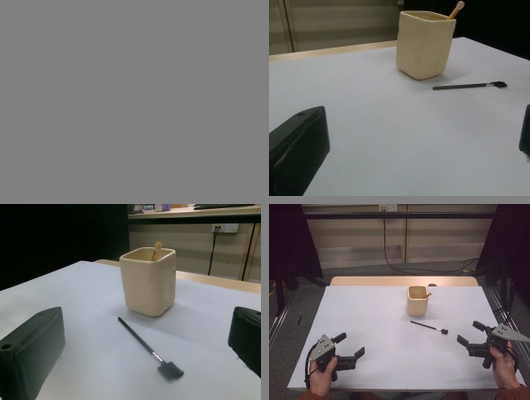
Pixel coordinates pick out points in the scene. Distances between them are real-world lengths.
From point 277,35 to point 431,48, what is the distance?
131.5 centimetres

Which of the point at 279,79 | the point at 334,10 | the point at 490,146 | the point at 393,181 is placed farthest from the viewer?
the point at 334,10

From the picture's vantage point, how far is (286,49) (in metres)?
1.386

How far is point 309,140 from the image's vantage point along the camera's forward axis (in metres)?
0.071

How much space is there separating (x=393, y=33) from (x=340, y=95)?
1.650 m

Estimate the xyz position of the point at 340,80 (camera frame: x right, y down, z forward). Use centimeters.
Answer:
(-10.3, -3.0, 35.5)

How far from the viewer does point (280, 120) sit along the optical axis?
0.254 meters

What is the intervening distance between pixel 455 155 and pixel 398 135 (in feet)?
0.236

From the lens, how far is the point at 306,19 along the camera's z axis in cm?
137.3

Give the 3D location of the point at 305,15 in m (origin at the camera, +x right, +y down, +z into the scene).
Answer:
(-0.628, -0.549, 1.358)

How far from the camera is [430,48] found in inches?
13.64

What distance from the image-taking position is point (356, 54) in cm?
46.8

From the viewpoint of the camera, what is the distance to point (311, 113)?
0.077m

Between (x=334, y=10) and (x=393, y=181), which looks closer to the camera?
(x=393, y=181)

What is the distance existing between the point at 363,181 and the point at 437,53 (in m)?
0.256

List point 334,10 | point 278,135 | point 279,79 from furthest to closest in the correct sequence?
point 334,10 > point 279,79 > point 278,135

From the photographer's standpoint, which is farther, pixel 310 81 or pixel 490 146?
pixel 310 81

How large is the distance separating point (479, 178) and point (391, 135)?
109mm

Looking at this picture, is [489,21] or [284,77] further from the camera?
[489,21]

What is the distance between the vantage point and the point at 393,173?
0.203 m

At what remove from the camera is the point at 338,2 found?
144.4 cm

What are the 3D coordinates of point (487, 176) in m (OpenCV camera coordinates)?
(0.094, 0.083, 0.210)

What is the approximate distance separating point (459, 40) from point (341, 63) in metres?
0.417
